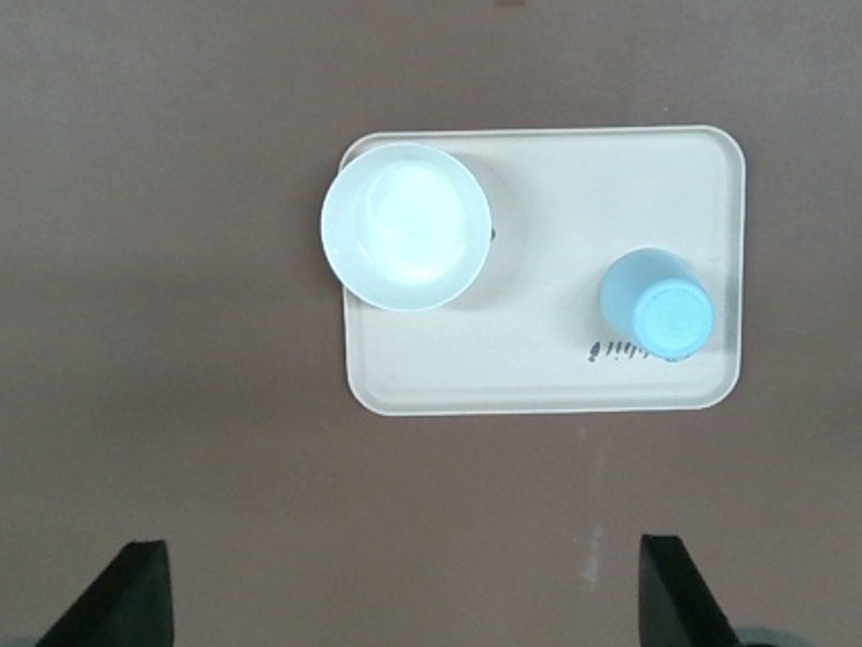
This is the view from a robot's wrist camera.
**Suppose a hand presses on the camera-view right side of the light blue cup and shoves it sideways; will the light blue cup go away from the gripper or toward the gripper?**
toward the gripper

**If the light blue cup were dragged vertically to the bottom of the photo, would the bottom-left quarter contain it?**
no

